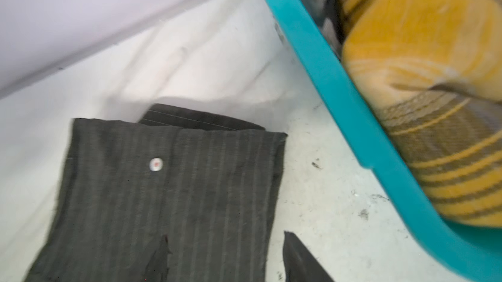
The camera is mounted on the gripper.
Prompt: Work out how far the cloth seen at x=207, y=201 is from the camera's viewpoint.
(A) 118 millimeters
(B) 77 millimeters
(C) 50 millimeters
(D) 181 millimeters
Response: D

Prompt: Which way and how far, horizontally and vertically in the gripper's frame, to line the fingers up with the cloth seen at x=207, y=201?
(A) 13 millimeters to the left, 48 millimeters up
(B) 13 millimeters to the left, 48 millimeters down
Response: B

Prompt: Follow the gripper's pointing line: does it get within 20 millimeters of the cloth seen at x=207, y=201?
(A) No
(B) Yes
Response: A

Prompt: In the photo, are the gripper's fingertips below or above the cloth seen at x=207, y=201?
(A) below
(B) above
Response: A

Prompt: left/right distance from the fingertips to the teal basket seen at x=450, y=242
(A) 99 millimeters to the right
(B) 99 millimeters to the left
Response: A

